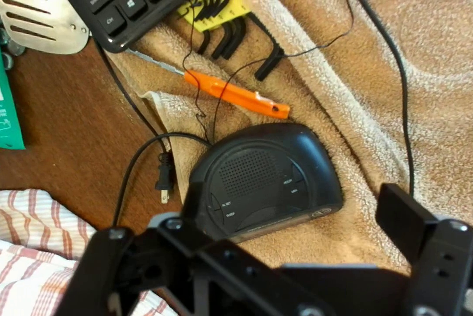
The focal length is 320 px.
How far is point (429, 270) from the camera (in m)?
0.085
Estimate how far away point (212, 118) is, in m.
0.317
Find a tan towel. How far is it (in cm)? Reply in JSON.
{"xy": [337, 84], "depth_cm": 27.8}
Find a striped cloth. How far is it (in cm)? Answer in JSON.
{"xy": [17, 238], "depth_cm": 40.8}
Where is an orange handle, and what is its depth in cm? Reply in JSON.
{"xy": [247, 99], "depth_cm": 29.3}
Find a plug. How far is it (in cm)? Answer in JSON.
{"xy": [165, 183], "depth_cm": 33.9}
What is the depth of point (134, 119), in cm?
35.0
